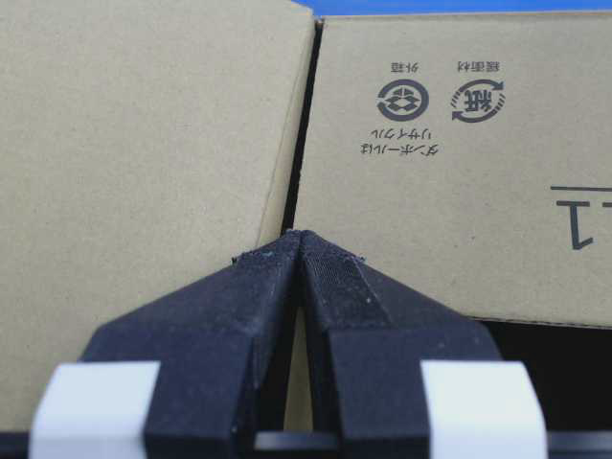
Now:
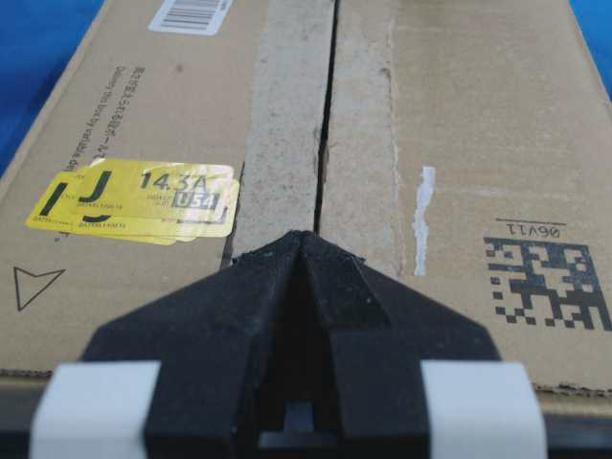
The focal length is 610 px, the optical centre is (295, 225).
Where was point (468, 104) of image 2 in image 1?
out of view
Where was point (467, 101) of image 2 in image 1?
out of view
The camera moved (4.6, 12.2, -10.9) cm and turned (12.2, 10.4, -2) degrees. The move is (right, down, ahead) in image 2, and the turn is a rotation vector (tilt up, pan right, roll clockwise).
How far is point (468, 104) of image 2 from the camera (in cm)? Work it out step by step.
Same point in image 1: out of view, so can't triangulate
Depth ≈ 24.6 cm
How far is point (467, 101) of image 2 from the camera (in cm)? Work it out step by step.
Same point in image 1: out of view, so can't triangulate
Depth ≈ 24.7 cm
